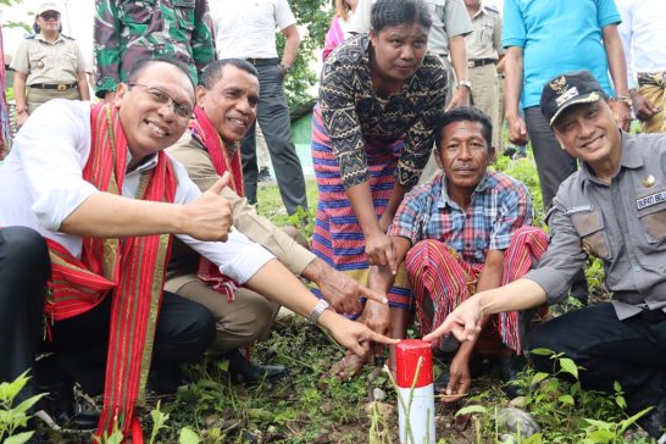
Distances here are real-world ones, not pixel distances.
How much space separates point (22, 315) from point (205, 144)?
1271mm

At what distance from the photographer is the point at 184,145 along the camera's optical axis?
10.9 feet

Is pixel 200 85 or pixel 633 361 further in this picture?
pixel 200 85

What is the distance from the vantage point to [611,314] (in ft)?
9.23

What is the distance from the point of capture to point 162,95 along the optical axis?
8.42 ft

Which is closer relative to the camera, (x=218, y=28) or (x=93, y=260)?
(x=93, y=260)

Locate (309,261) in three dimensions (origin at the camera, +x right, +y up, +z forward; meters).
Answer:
(-0.11, -0.18, 3.09)

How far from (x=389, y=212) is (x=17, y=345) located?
202 cm

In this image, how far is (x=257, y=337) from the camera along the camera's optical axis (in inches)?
123

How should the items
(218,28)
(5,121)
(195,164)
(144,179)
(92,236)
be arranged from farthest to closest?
(218,28), (5,121), (195,164), (144,179), (92,236)

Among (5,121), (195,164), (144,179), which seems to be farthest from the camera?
(5,121)

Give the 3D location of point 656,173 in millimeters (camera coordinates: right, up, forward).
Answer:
(1303, 194, 2693)

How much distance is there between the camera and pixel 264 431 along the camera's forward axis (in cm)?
287

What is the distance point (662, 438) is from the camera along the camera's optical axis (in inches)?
103

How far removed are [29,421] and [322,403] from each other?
1.18 meters

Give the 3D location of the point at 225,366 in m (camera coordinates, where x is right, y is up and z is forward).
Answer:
(-0.48, -0.64, 3.09)

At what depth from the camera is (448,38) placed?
5.06 m

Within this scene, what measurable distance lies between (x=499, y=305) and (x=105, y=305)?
61.8 inches

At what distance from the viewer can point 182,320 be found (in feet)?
9.32

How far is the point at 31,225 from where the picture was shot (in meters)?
2.59

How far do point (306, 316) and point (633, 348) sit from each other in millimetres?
1338

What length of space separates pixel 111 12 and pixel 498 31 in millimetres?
4371

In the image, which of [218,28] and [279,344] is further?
[218,28]
